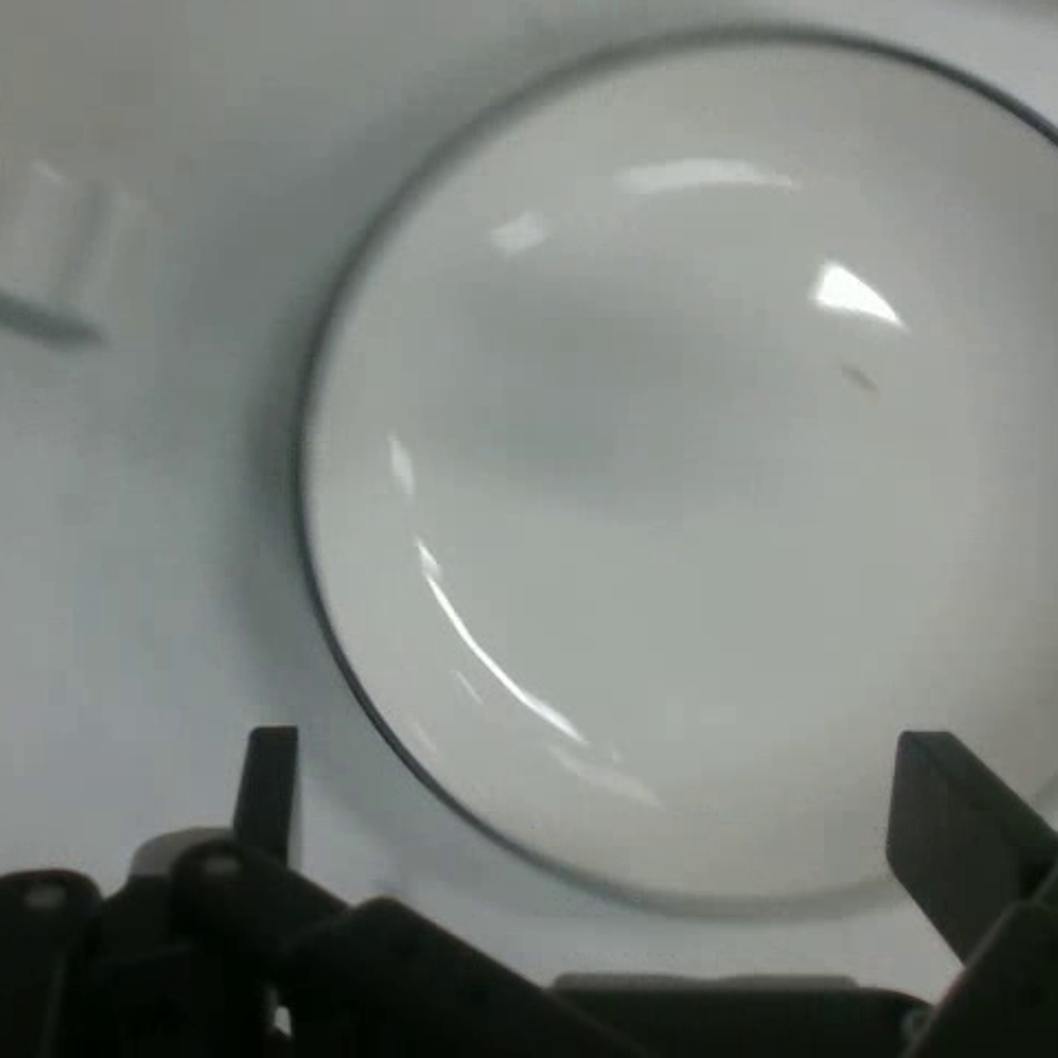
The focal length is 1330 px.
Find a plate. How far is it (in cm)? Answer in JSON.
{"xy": [686, 428], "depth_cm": 28.9}
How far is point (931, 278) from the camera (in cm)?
28.7
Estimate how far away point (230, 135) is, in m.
0.297
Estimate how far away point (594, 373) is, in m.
0.289
